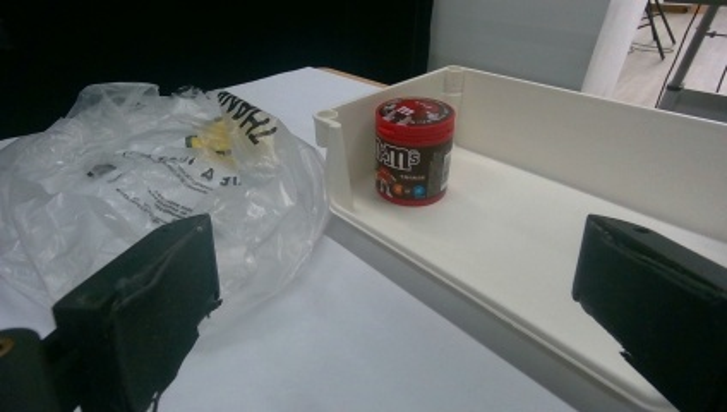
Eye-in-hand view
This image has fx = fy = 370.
what length is the can
(in cm)
About 9.0 cm.
Please check if the can's width goes beyond 13 cm.
No.
